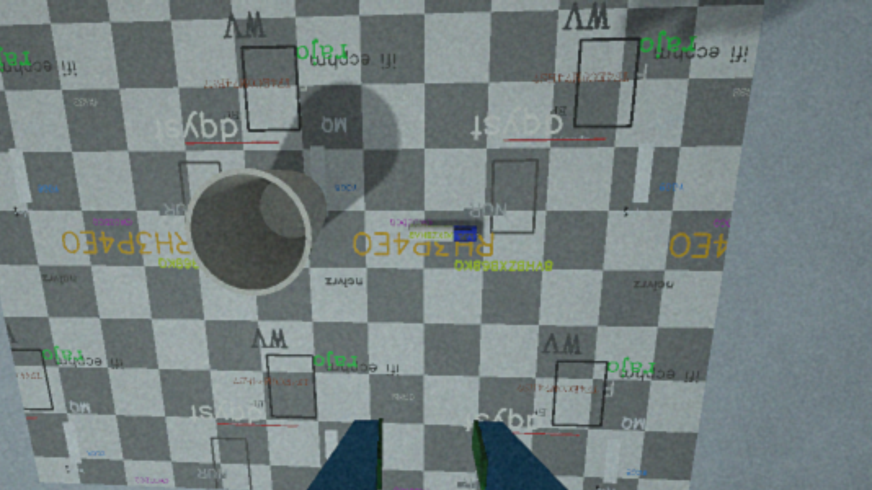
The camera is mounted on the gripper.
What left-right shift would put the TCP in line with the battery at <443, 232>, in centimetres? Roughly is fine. 2 cm right.
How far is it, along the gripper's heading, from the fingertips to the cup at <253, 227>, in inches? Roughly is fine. 9 in.
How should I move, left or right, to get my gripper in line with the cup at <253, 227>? Left.
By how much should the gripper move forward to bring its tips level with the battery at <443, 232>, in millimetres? 239 mm.
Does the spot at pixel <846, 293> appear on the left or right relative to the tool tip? Right.
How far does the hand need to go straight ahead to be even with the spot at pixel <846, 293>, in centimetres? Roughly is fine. 23 cm.
